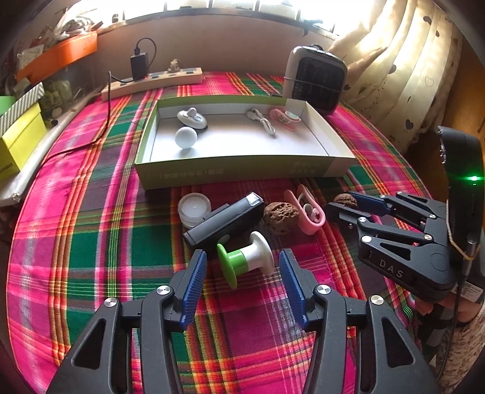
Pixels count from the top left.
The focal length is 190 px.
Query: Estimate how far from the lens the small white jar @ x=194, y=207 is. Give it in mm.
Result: I'd estimate 144 millimetres.
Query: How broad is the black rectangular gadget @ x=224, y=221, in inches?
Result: Approximately 0.9 inches.
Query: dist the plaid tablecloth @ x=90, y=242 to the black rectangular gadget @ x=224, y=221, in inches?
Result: About 5.1 inches, straight-line.
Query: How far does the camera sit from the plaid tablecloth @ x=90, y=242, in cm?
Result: Maybe 12.8 centimetres.
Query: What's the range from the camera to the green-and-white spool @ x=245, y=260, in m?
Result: About 0.117 metres from the camera.
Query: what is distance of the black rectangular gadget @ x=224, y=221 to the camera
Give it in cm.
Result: 13.0 centimetres, roughly.
